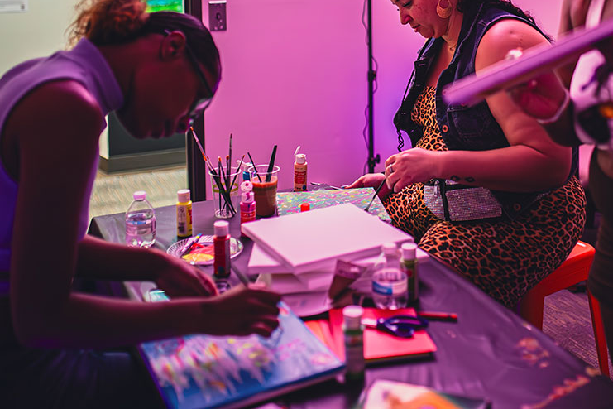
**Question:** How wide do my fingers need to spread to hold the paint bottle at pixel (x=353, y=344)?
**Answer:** 0.03m

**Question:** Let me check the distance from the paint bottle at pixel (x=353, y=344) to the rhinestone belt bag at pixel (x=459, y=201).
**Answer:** 0.80m

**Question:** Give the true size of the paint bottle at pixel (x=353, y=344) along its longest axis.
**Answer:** 0.12m

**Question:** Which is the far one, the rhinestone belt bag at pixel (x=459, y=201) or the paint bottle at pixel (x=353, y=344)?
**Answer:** the rhinestone belt bag

